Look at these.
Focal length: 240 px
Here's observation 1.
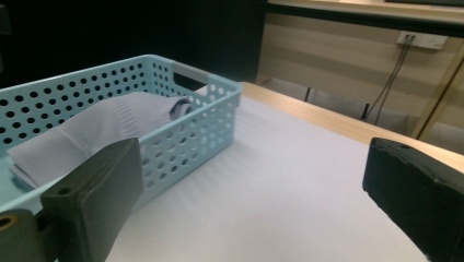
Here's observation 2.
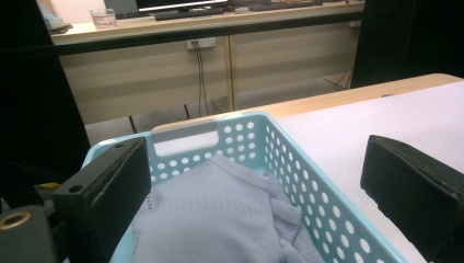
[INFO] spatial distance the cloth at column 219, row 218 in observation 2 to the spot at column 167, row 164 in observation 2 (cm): 12.8
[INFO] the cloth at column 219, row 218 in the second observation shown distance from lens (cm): 19.8
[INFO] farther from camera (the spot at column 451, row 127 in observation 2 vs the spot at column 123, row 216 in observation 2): spot at column 451, row 127 in observation 2
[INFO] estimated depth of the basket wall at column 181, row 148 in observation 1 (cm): 24.9
